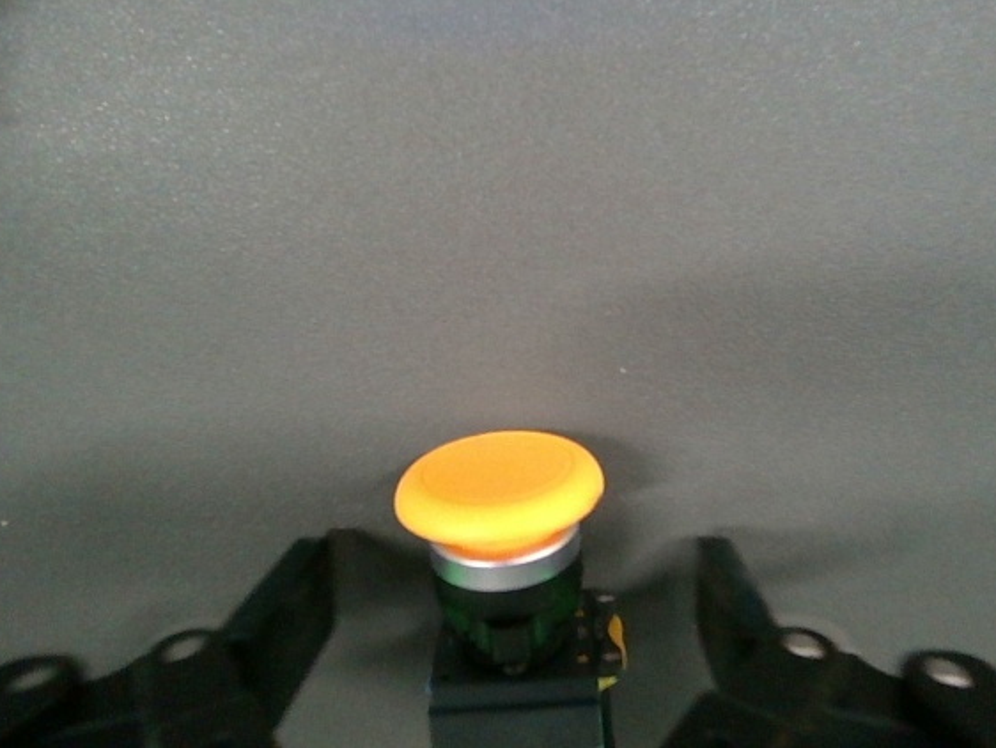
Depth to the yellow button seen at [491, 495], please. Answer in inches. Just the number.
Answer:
5.0
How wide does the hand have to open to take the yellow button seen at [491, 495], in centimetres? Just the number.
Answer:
3.9
